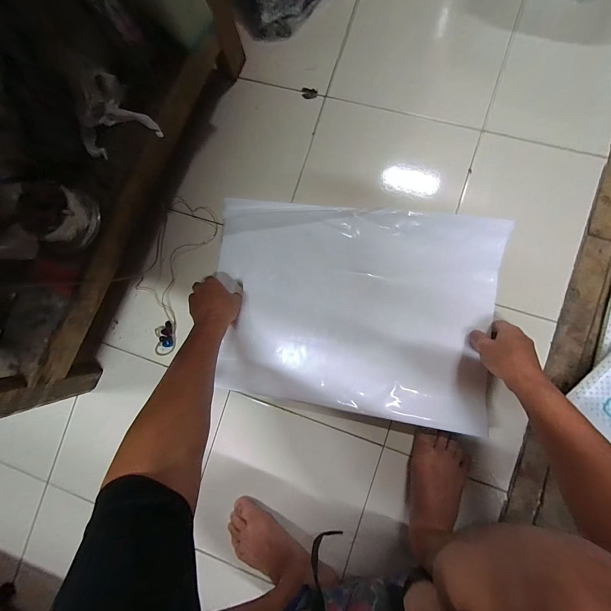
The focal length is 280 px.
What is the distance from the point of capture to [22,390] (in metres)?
0.42

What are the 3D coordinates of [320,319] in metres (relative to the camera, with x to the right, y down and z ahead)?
(0.028, 0.026, 0.502)

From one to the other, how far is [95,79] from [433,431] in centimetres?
75.5

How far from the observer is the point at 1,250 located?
45.9cm

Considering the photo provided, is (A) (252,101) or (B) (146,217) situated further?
(A) (252,101)

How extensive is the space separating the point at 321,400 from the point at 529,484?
1.178ft

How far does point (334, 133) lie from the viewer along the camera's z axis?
528mm

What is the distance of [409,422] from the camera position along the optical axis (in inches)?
18.10

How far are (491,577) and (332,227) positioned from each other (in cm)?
44.5

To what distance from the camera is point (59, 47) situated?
0.39 metres

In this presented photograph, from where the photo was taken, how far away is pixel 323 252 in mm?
496

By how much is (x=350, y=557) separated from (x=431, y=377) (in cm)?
33.9

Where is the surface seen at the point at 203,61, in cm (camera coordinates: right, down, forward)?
(-16.6, -39.7, 45.6)

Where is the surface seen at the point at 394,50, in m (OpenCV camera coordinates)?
(0.171, -0.487, 0.534)

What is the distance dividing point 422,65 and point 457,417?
0.64 metres

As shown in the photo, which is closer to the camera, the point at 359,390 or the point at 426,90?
the point at 359,390

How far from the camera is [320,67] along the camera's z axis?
21.55 inches

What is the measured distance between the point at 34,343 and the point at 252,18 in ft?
2.26

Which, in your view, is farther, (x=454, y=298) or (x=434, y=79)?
(x=434, y=79)

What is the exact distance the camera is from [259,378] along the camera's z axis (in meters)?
0.49

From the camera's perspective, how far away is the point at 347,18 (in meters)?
0.54
